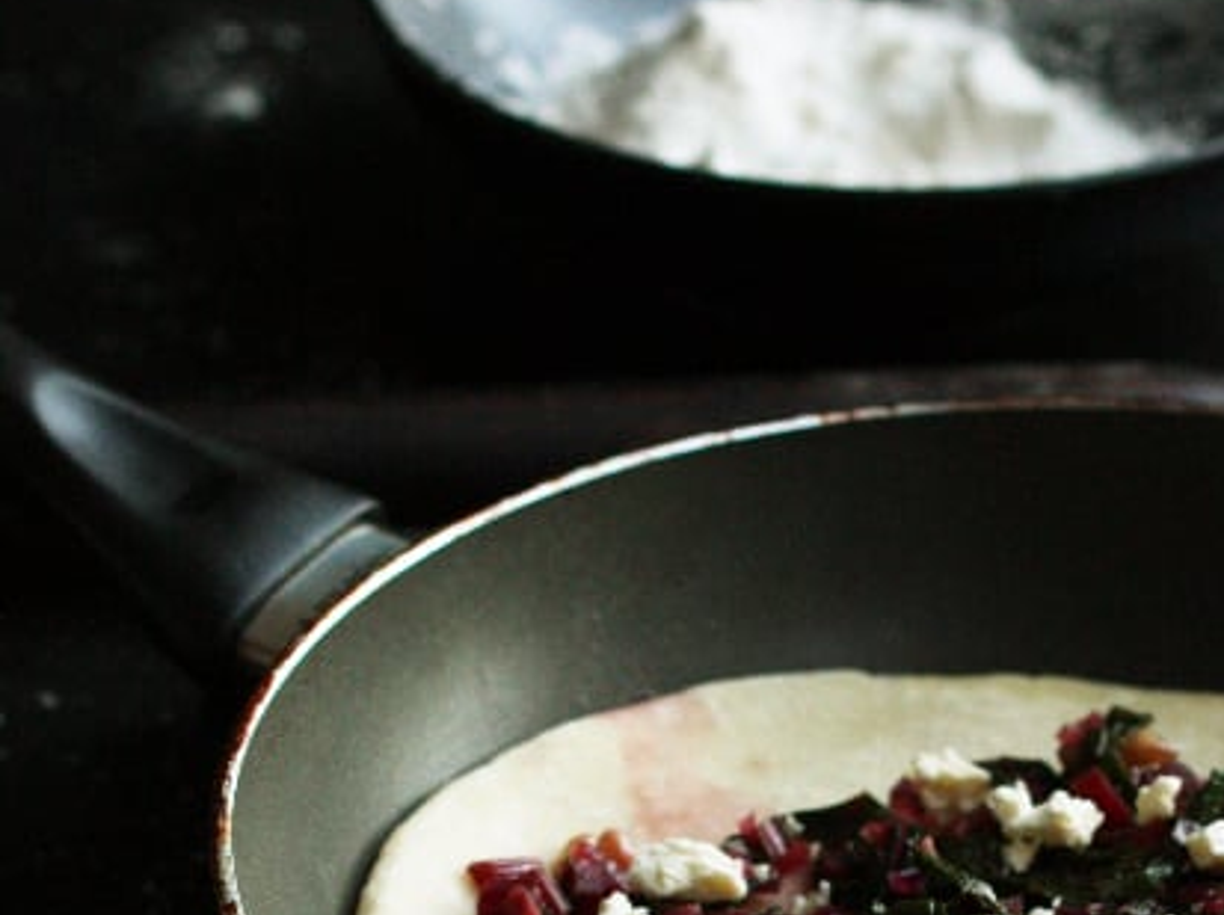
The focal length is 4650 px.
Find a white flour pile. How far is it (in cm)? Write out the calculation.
Position in the image: (849, 93)
Edge pixels: (567, 81), (1166, 140)
Span in the image = √((1166 − 567)² + (140 − 81)²) = 602 px
Physical span ≈ 10.1 cm
Depth = focal length × physical span ÷ span in the image = 4650 × 10.1 ÷ 602 = 78.0 cm
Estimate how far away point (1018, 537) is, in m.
0.662
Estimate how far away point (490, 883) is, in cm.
60.7
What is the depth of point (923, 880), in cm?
61.3
